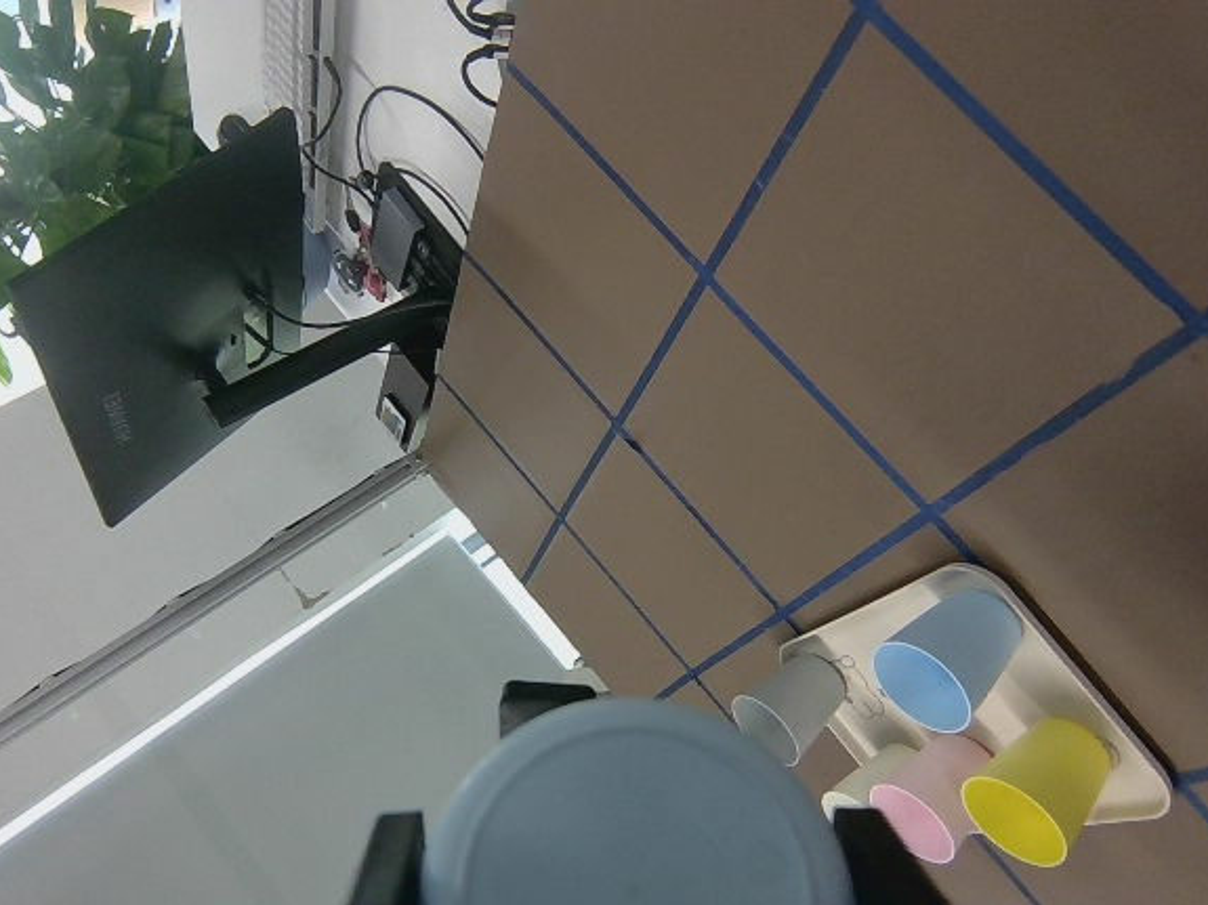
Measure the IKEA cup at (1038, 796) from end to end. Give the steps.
Physical size ≈ 10.3 cm
Edges: (993, 842), (1097, 738)
Apparent size = √((1097 - 993)² + (842 - 738)²) = 147 px
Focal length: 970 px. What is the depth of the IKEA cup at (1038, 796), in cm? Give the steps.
Depth = focal length · physical size / apparent size = 970 · 10.3 / 147 = 68.0 cm
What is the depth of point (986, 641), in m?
0.654
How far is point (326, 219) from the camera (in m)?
1.331
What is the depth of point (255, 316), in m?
1.121
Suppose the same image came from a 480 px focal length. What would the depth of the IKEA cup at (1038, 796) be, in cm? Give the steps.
Depth = focal length · physical size / apparent size = 480 · 10.3 / 147 = 33.6 cm
